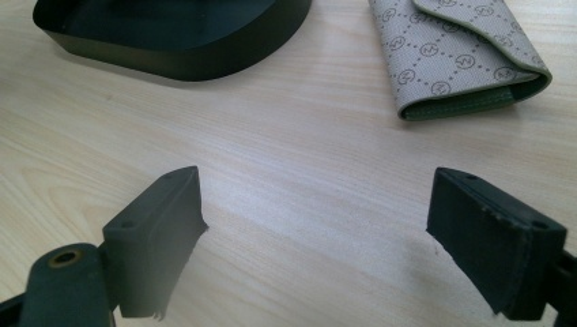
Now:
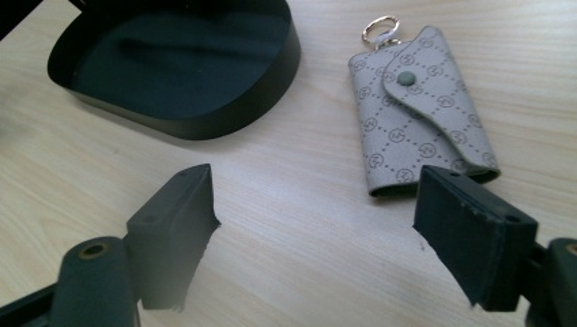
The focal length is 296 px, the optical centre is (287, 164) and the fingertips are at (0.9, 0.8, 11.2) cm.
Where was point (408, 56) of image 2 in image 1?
out of view
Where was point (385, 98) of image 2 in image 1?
[414, 15]
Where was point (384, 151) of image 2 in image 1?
[415, 66]
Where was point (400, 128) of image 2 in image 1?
[433, 43]
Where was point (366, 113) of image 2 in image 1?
[392, 34]
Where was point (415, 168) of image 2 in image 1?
[452, 81]
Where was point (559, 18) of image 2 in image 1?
out of view
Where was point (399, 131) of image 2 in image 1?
[431, 45]
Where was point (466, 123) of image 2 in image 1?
[509, 29]
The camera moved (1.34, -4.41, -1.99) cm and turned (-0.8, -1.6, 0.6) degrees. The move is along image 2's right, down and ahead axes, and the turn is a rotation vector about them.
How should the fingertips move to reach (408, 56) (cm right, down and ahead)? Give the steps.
Match in image 1: out of view, so can't triangulate
Depth: about 18.0 cm
Right of the camera = (x - centre x) * depth / focal length = (408 - 287) * 18.0 / 296 = 7.4 cm
Down from the camera = (y - centre y) * depth / focal length = (56 - 164) * 18.0 / 296 = -6.6 cm
Offset = (right, down, depth) - fingertips = (7.4, -6.6, 18.0) - (0.9, 0.8, 11.2) = (6.5, -7.4, 6.8) cm
If I closed now, would that point be between the fingertips? no
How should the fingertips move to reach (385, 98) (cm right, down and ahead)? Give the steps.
Match in image 1: (414, 15)
Lens distortion: small
Without the rotation = (414, 15) rotated by (0.8, 1.6, -0.6) degrees = (423, 6)
Parallax in y = 6 - 98 = -92 px
Pixels from centre = 6 - 164 = -158 px
Depth = (focal length * move down - pixels from centre * move ahead) / parallax = (296 * (-4.41) - (-158) * (-1.99)) / (-92) = (-1305.36 - 314.42) / (-92) = -1619.78 / (-92) = 17.6 cm
Right of the camera = (x - centre x) * depth / focal length = (385 - 287) * 17.6 / 296 = 5.8 cm
Down from the camera = (y - centre y) * depth / focal length = (98 - 164) * 17.6 / 296 = -3.9 cm
Offset = (right, down, depth) - fingertips = (5.8, -3.9, 17.6) - (0.9, 0.8, 11.2) = (4.9, -4.7, 6.4) cm
If I closed now, would that point be between the fingertips? no
